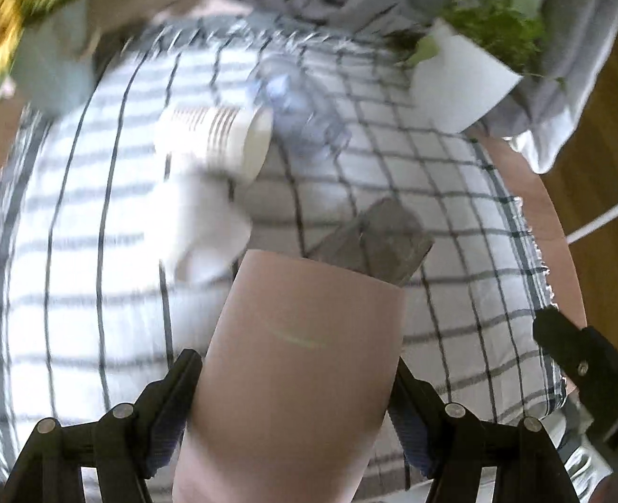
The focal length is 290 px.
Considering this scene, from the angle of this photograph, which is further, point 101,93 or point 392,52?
point 392,52

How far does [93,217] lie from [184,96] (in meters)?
0.188

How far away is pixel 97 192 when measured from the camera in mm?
228

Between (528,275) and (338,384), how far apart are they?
1.239 ft

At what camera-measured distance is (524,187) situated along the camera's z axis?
0.406m

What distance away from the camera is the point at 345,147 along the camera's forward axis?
0.315m

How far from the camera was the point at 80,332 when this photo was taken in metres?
0.178

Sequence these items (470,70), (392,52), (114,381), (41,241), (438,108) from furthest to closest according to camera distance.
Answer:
(392,52), (438,108), (470,70), (41,241), (114,381)

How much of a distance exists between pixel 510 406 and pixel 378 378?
0.955 feet

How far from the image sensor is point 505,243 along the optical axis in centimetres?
32.3

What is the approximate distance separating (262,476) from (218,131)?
0.747 ft

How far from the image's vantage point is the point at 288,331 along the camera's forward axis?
3.05 inches

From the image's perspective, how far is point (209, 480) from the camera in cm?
6.6

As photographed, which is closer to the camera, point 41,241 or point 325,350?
point 325,350

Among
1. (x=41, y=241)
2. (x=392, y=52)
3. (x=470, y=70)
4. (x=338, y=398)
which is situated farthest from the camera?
(x=392, y=52)

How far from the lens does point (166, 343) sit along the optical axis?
0.196 metres

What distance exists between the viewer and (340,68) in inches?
15.34

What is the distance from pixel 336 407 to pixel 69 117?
433 mm

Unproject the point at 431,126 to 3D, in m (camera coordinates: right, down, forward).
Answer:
(0.183, -0.187, 0.379)

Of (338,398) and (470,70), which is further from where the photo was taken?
(470,70)

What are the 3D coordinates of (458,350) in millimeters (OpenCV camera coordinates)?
(149, 94, 248)

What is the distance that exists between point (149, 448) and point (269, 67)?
0.314 meters

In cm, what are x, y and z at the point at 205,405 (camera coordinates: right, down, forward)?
(-3.2, 4.7, 7.7)
